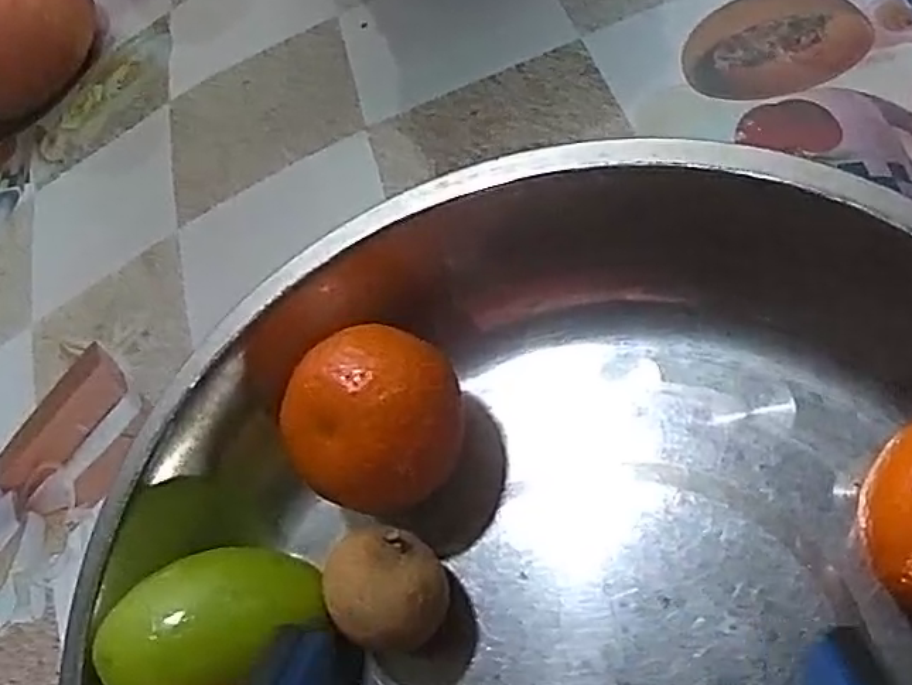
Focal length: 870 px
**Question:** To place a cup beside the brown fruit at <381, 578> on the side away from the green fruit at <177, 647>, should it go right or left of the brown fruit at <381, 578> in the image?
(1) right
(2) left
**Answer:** 1

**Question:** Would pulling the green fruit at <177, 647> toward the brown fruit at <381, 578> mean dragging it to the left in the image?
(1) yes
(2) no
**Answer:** 2

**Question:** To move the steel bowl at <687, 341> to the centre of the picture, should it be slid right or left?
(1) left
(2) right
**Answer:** 1

